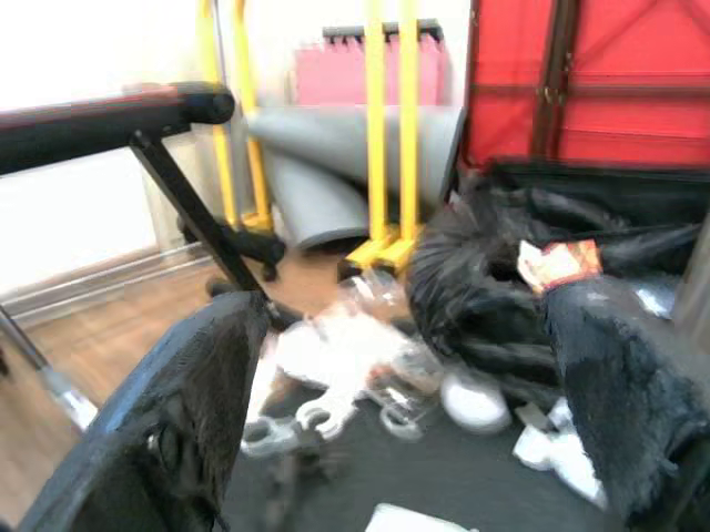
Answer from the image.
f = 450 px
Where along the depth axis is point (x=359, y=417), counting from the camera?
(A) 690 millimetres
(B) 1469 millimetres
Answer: (A) 690 millimetres
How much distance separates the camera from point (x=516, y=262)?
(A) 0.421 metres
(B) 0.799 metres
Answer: (B) 0.799 metres
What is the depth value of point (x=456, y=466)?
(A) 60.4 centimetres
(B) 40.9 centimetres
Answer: (A) 60.4 centimetres
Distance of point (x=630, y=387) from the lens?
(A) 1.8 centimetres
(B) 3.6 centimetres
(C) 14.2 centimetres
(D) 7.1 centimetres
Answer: (D) 7.1 centimetres
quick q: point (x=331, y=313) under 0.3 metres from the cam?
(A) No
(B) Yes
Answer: (A) No
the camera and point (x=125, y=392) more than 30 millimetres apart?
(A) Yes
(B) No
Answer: (A) Yes
